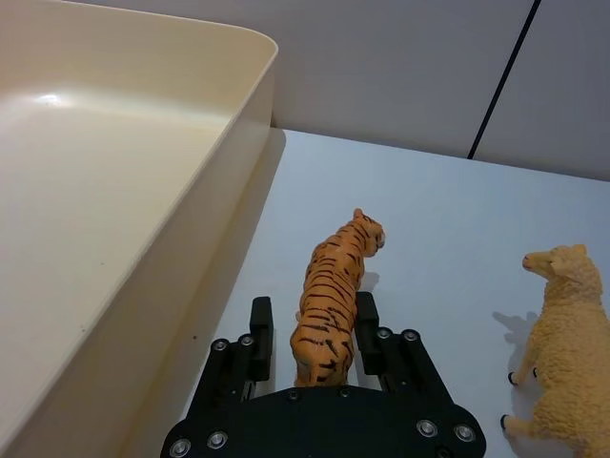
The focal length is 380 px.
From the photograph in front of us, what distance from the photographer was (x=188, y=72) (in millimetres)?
327

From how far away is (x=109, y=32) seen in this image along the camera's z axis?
31.6 cm

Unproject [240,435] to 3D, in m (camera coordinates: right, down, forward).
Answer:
(-0.018, 0.056, 0.100)

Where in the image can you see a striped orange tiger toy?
(334, 297)

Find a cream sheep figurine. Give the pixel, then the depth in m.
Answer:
(558, 334), 0.157 m

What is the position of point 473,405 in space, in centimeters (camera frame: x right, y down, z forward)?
(8.6, 9.1, 19.1)

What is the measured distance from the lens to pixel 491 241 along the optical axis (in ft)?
0.919

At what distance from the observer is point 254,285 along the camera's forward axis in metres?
0.228

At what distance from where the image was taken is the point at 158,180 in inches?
11.15

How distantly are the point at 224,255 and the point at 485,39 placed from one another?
0.263 meters

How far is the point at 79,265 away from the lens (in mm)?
220

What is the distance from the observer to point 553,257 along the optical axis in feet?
0.560

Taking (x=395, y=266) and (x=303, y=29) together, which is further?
(x=303, y=29)

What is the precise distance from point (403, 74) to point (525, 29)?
0.312 ft

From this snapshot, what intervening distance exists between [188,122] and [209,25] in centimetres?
8.4

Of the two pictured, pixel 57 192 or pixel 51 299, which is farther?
pixel 57 192

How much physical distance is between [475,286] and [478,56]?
0.190 metres

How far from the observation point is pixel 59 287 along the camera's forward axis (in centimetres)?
20.8
